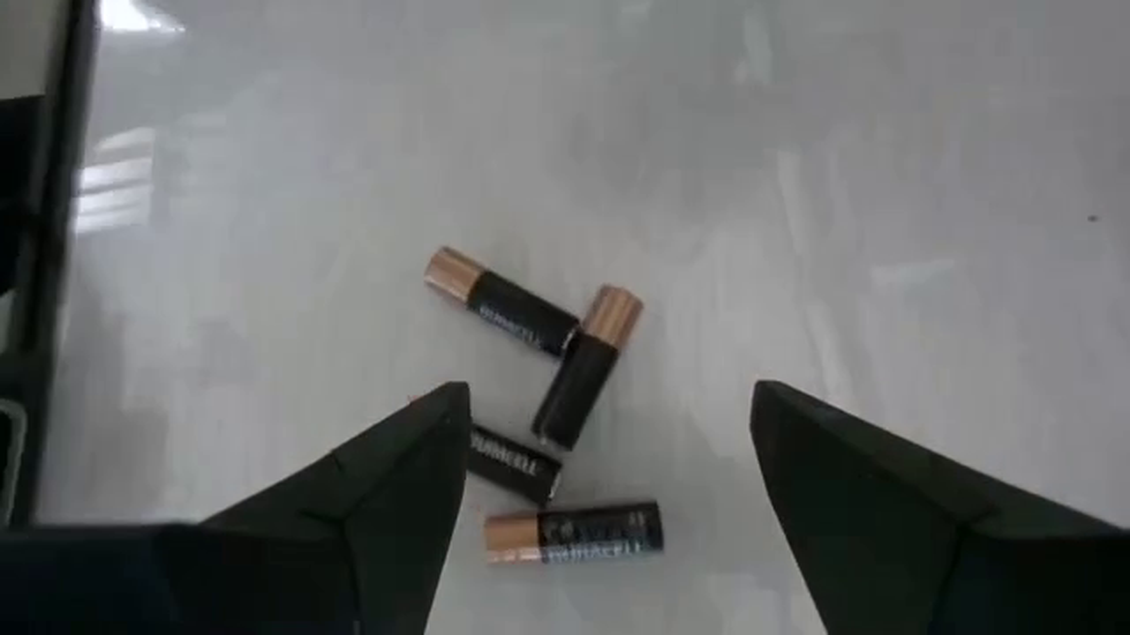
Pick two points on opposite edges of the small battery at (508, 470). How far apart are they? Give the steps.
Actual size ≈ 1.2 cm
Endpoints: (501, 485), (521, 445)
Apparent size = √((521 - 501)² + (485 - 445)²) = 45 px
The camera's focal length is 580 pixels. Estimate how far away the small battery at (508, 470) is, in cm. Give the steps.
Distance from the camera = focal length × actual size / apparent size = 580 × 1.2 / 45 = 15.5 cm
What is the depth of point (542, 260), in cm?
18.5
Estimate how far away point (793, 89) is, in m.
0.190
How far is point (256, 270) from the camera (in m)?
0.195
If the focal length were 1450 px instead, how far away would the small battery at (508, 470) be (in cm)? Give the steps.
Distance from the camera = focal length × actual size / apparent size = 1450 × 1.2 / 45 = 38.7 cm
